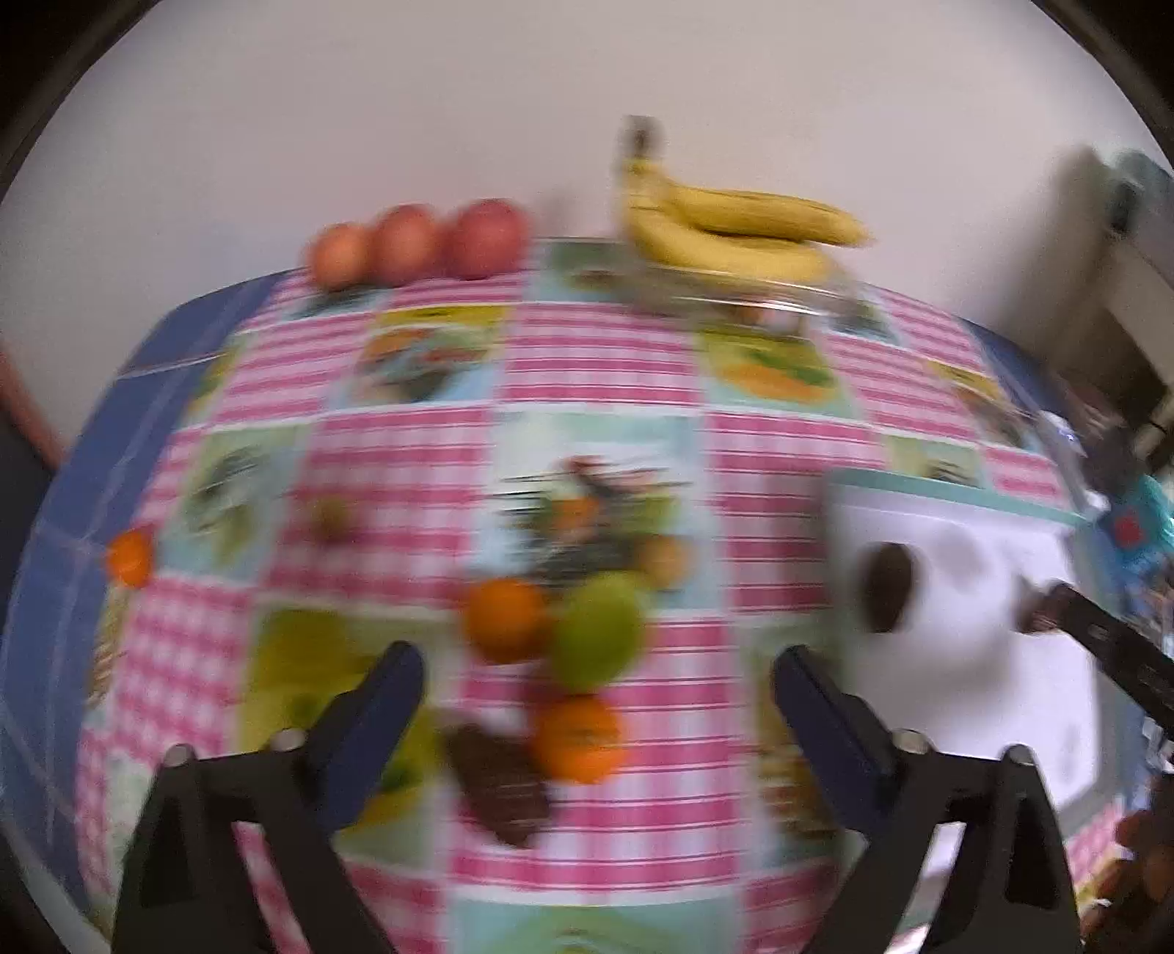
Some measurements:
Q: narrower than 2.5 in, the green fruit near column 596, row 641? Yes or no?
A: yes
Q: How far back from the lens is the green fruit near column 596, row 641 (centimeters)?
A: 15.7 cm or so.
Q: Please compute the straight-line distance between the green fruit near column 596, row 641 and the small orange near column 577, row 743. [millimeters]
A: Estimated: 38 mm.
